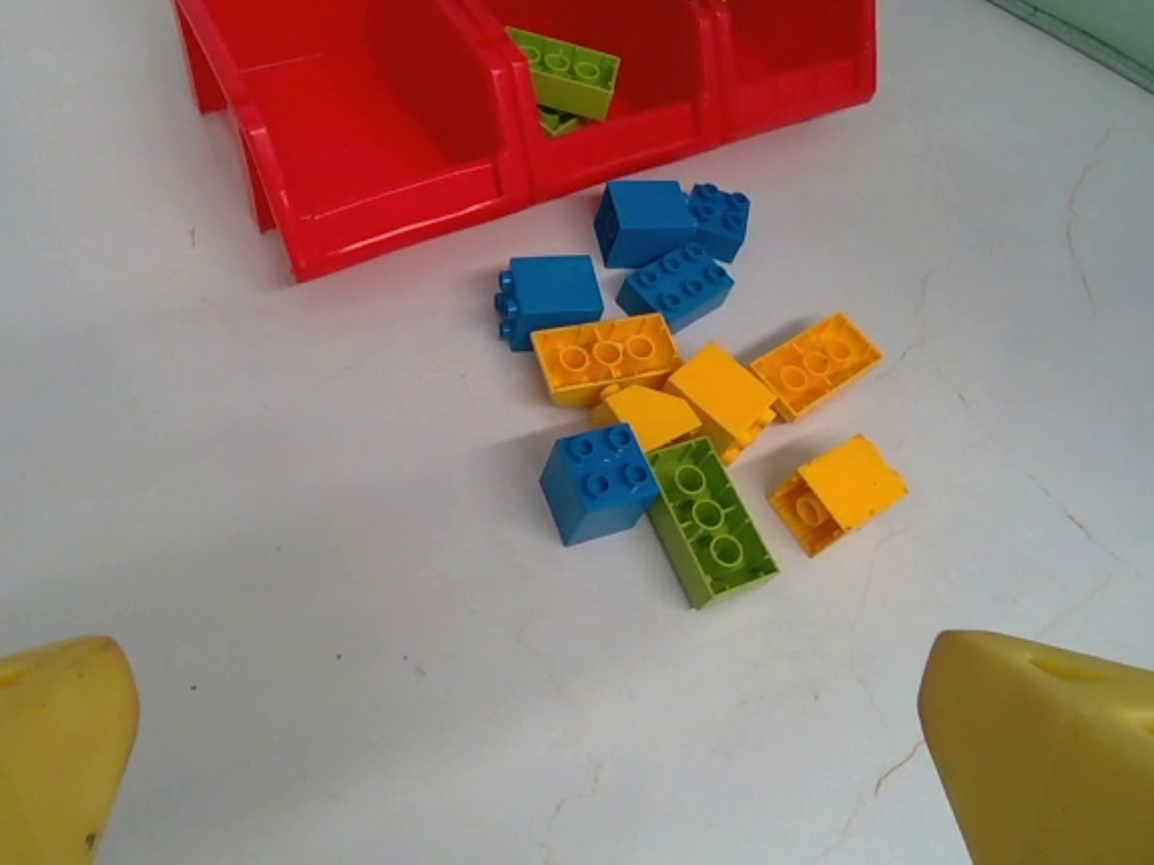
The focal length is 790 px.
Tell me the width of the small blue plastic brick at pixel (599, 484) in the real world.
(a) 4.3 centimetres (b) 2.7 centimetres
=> a
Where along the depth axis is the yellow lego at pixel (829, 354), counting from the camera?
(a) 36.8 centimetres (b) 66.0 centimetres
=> a
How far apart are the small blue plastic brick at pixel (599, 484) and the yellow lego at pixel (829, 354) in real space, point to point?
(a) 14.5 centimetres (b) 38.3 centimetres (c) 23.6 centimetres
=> a
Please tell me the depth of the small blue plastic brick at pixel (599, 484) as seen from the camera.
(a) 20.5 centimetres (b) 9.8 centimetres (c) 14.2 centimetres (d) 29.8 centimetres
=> d
